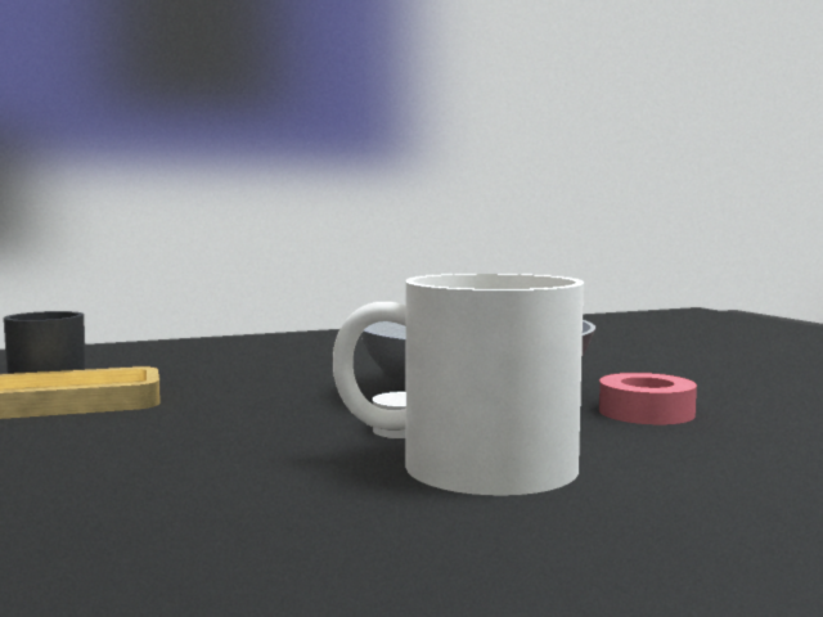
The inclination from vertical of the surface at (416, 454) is 0°.
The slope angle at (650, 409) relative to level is 90°.
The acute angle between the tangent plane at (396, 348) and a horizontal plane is 70°.
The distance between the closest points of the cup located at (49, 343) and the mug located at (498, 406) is 26.1 centimeters.
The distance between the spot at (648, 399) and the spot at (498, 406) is 16.0 centimeters.
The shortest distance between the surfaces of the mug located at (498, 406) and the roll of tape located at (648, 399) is 8.0 centimeters.
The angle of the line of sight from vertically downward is 83°.
